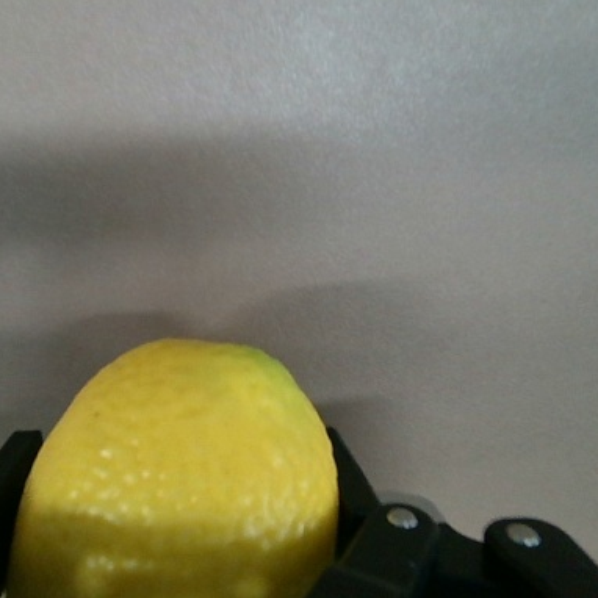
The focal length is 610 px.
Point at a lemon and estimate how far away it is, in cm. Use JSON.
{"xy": [183, 481], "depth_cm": 10.3}
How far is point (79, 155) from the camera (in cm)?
14.7
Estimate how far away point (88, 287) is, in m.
0.15
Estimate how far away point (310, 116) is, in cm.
14.6
